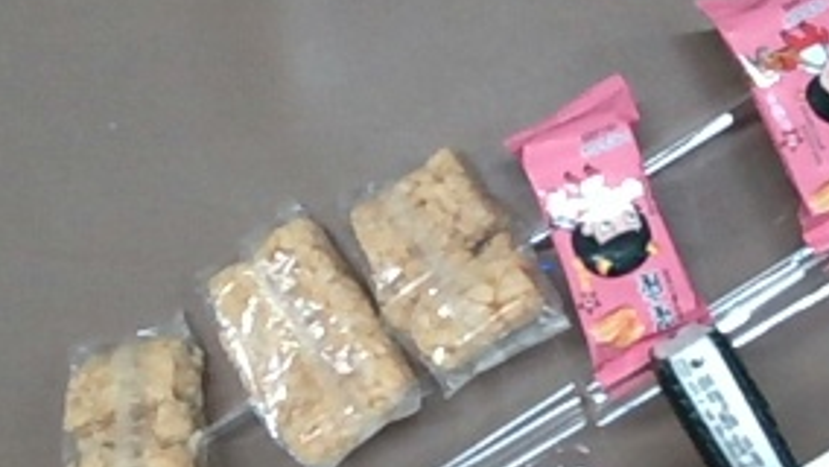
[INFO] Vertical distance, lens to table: 55.3 centimetres
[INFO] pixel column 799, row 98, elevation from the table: 6.6 centimetres
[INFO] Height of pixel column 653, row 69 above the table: 0.0 centimetres
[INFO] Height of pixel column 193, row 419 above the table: 2.8 centimetres
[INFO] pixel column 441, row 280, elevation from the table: 4.2 centimetres
